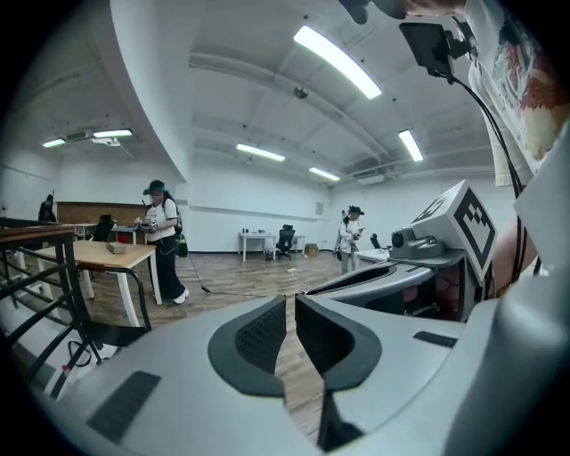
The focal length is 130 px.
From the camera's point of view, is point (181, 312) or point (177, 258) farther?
point (177, 258)

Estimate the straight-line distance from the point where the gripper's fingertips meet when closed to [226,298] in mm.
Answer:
2044

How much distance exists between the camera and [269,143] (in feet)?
10.375

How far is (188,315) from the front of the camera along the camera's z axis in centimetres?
116.0

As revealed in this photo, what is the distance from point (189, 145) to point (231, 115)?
4.384ft

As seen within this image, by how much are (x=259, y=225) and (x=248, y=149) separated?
2487mm

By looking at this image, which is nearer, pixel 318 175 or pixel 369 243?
pixel 369 243

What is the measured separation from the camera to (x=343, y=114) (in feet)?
6.705

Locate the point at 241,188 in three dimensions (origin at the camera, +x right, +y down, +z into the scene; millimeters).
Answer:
(-1546, -1311, 4161)

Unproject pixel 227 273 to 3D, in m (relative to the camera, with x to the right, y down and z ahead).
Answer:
(-1.278, 0.939, 2.576)

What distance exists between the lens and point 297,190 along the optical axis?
16.755 ft

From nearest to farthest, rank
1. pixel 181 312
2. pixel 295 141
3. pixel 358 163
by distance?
pixel 181 312
pixel 295 141
pixel 358 163

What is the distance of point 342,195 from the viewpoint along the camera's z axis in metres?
5.336

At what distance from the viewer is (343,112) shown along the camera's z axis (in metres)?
2.003

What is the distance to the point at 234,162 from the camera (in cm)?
396.8

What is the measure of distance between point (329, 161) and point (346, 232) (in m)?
2.870

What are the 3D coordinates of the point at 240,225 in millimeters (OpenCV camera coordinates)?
(-1588, -92, 4281)

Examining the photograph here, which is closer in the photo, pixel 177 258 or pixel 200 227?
pixel 177 258

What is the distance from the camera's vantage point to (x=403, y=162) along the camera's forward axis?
2.704 m

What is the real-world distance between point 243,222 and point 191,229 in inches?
65.45

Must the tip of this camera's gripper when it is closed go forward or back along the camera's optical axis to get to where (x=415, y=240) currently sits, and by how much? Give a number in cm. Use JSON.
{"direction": "forward", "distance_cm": 2.2}

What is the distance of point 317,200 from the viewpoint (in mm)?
5602

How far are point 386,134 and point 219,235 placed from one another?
5403 millimetres

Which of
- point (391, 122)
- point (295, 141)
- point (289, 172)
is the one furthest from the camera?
point (289, 172)

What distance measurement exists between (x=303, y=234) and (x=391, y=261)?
5.312m

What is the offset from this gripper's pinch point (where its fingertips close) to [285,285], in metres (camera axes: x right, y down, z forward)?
(-0.080, 0.984, 2.240)

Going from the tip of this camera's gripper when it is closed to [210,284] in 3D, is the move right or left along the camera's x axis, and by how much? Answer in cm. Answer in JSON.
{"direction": "left", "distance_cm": 134.1}
